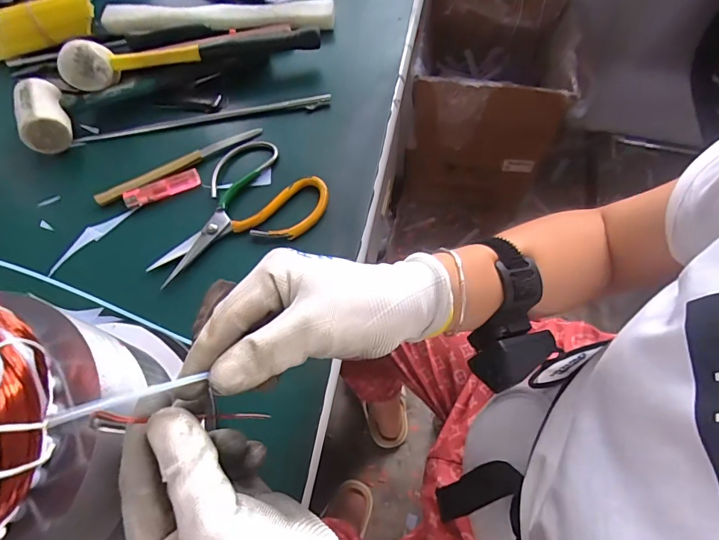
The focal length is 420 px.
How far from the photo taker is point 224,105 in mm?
499

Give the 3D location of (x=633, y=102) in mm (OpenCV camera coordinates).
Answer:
(859, -524, 1315)

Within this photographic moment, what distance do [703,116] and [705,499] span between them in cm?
101.8

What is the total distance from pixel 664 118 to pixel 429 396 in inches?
53.08

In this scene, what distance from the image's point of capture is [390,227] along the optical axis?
1.145 metres

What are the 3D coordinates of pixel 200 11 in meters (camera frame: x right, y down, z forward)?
(-0.207, -0.335, 0.544)

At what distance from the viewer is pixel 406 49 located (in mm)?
539

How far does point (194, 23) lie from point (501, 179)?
928 mm

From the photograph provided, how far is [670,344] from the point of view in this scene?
0.214 m

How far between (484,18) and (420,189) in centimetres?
47.8

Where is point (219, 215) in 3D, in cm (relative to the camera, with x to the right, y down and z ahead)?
(-14.1, -5.4, 42.1)

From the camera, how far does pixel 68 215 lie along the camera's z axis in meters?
0.442

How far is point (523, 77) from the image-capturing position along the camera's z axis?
4.327ft

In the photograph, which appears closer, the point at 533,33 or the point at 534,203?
the point at 533,33

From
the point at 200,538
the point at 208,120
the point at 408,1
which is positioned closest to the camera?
the point at 200,538

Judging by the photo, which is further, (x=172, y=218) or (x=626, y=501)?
(x=172, y=218)

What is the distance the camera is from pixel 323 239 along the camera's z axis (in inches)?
16.33

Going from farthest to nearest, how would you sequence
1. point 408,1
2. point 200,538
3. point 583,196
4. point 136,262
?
point 583,196 → point 408,1 → point 136,262 → point 200,538

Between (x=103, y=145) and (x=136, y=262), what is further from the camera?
(x=103, y=145)

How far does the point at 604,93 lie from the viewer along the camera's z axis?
4.187 feet

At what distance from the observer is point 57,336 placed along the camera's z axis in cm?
23.6

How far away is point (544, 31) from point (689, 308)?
1.202 meters

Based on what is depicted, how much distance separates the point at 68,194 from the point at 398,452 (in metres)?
0.868
